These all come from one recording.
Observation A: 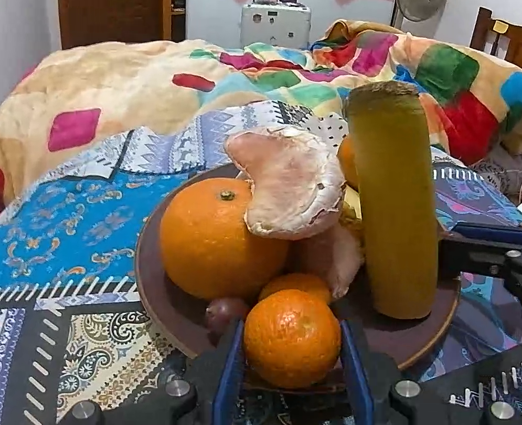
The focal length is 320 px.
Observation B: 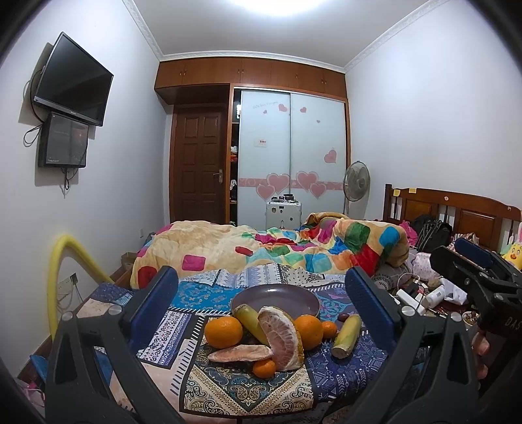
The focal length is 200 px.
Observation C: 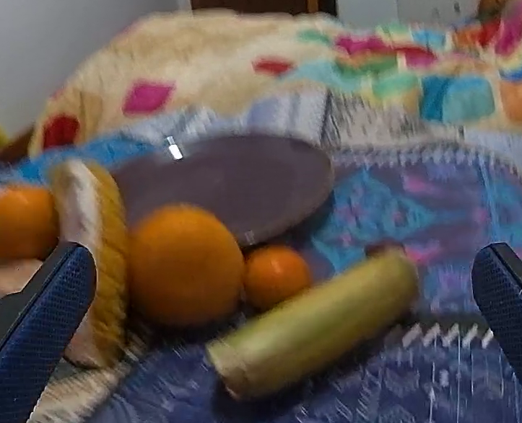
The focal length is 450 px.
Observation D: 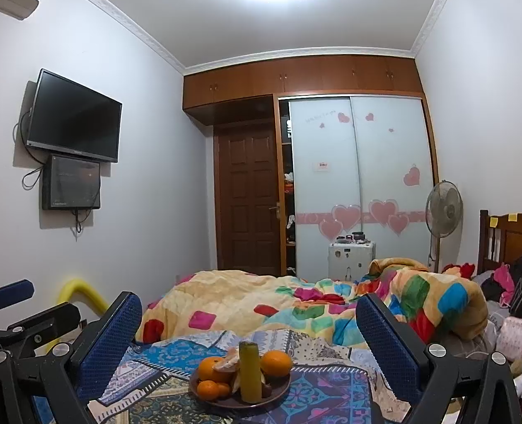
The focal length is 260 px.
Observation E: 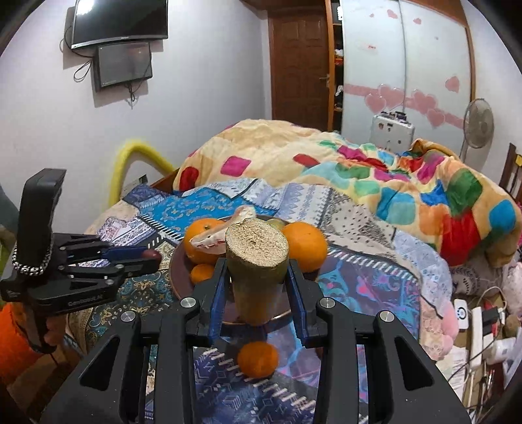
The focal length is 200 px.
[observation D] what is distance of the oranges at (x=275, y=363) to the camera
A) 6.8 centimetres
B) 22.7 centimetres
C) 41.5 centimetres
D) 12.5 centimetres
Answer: C)
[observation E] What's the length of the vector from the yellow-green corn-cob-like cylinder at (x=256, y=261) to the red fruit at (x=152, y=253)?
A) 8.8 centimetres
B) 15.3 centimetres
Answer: B)
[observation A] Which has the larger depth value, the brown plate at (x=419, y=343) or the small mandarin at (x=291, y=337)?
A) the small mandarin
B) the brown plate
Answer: B)
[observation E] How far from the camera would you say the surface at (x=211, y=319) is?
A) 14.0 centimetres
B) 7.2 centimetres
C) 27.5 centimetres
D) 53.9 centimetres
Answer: B)
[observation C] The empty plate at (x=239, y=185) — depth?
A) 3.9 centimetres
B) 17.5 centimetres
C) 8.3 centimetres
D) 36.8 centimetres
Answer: D)
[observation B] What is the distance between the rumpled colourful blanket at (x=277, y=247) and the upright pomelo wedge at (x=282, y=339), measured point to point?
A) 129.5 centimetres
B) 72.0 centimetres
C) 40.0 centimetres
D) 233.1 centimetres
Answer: B)
